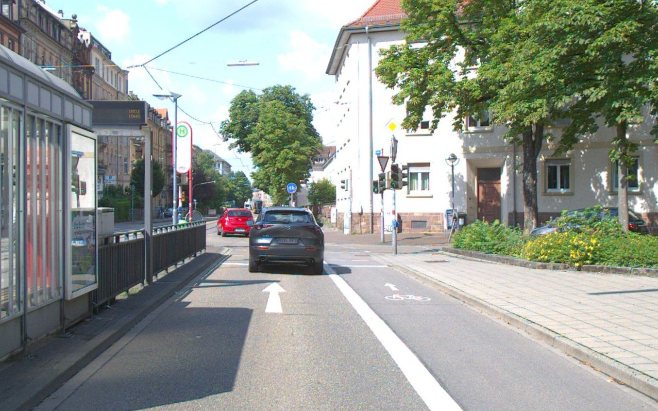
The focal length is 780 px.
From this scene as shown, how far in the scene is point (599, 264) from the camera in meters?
16.5

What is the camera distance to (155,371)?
23.6ft

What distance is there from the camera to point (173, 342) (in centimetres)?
870

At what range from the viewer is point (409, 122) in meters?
33.9

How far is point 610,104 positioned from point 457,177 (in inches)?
743

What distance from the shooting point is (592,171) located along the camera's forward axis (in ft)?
120

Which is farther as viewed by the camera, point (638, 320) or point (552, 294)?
point (552, 294)

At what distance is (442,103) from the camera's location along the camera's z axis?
1367 inches

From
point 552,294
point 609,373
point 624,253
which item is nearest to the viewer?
point 609,373

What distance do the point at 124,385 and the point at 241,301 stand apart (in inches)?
244

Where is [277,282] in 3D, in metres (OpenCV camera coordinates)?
(-1.07, 1.52, 16.22)

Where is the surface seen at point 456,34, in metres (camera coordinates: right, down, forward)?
(5.32, -6.83, 32.95)

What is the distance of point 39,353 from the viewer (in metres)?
7.44

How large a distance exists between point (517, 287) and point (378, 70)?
68.5 feet

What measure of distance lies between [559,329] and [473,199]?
30.3m

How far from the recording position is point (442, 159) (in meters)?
39.7

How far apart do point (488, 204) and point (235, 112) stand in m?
42.8

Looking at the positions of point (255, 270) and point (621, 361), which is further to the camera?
point (255, 270)

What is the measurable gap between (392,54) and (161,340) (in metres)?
26.6

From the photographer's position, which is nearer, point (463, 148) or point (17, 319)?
point (17, 319)

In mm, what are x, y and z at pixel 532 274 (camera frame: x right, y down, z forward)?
(4180, 1362, 16267)

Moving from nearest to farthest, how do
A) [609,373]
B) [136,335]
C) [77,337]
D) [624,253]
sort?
[609,373] → [77,337] → [136,335] → [624,253]

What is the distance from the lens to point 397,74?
33.6 m
